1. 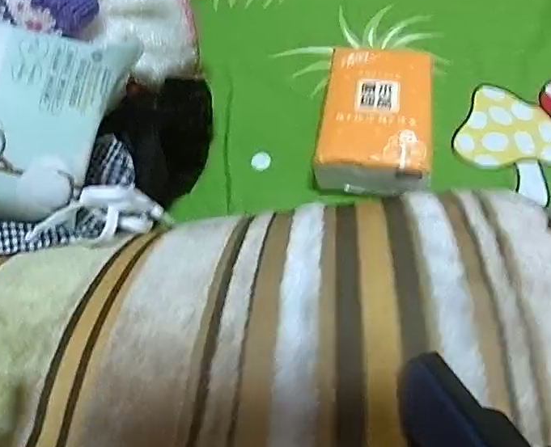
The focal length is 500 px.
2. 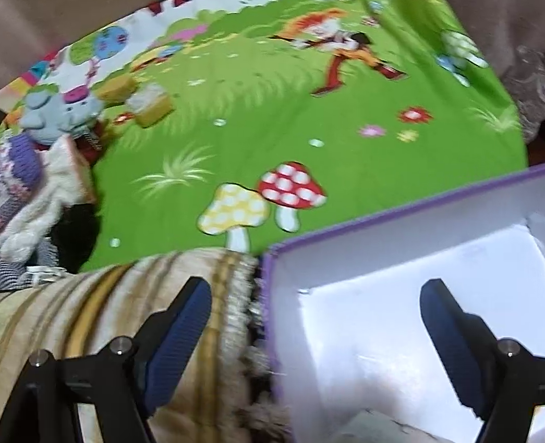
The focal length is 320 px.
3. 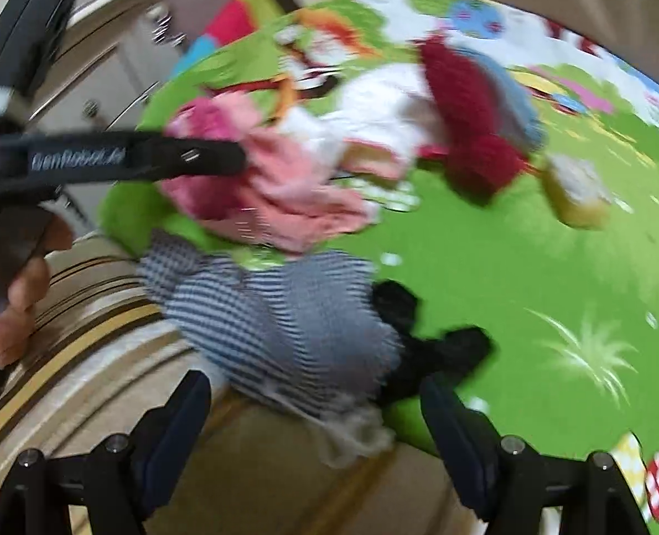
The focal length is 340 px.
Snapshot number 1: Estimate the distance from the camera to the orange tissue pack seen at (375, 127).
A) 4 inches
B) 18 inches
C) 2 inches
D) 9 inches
D) 9 inches

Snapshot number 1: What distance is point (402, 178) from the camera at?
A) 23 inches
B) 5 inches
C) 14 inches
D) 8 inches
D) 8 inches

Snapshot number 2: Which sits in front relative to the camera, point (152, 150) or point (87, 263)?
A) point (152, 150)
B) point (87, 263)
B) point (87, 263)

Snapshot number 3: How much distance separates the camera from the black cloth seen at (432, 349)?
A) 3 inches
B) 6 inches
B) 6 inches

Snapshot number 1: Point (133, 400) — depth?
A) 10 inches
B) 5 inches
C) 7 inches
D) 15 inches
B) 5 inches

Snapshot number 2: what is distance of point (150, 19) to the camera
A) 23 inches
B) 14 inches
A) 23 inches

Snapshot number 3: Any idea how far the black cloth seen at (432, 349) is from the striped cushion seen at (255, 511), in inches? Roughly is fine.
4 inches

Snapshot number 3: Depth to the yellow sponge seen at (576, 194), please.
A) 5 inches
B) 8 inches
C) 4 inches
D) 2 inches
B) 8 inches

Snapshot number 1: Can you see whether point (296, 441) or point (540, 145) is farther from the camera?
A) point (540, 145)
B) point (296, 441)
A) point (540, 145)

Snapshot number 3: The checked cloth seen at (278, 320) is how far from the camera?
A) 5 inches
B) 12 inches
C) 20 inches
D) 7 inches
D) 7 inches

